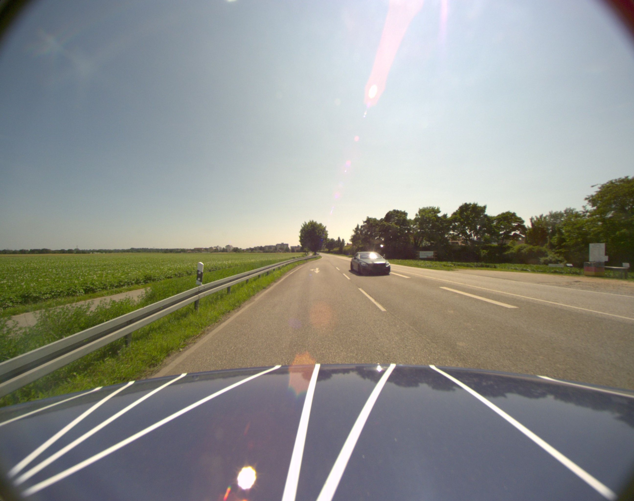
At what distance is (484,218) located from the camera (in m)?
52.2

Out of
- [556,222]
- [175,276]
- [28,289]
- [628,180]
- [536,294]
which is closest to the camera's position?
[536,294]

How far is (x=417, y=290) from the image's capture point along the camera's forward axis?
8.69 metres

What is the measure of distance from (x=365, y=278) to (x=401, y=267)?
9147 mm

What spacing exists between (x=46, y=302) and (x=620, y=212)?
59418mm

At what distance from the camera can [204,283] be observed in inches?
340

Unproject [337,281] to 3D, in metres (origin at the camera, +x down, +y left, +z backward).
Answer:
(1.54, -1.02, -11.85)

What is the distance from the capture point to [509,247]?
61001mm

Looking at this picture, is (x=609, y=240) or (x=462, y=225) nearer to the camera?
(x=609, y=240)

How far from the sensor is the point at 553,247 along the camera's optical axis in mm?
47626

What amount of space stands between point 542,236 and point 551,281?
2348 inches

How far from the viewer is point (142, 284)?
44.2 feet

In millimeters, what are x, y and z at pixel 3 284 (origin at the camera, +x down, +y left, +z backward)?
(1549, 15509, -10961)

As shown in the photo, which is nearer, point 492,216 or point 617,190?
point 617,190

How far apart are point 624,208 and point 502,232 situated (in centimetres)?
2041

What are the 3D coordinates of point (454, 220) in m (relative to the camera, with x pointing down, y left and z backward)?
(-8.22, -34.87, -56.89)

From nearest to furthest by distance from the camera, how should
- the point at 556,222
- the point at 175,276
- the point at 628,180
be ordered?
the point at 175,276, the point at 628,180, the point at 556,222

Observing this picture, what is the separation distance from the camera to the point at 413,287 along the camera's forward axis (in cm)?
952

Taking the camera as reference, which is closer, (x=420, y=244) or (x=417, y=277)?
(x=417, y=277)

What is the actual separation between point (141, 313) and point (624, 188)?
56.1m

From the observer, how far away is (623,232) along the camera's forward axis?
29.2 metres

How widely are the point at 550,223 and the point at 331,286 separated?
204 ft

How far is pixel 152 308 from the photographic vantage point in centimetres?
642
